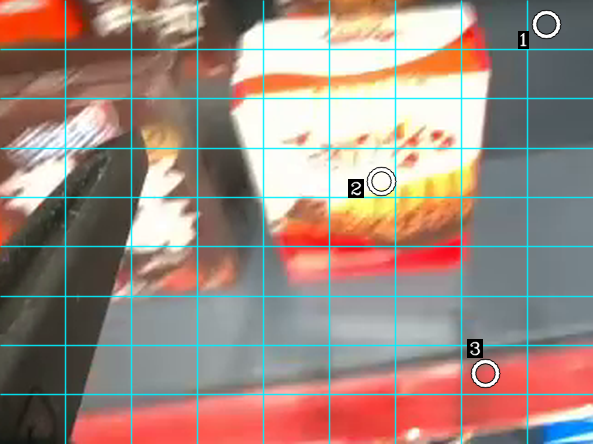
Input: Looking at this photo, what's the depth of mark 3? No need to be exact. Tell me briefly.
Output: I'd say 30 cm.
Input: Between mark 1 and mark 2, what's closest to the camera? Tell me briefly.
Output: The closer one is mark 2.
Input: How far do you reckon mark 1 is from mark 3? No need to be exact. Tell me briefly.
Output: About 29 cm.
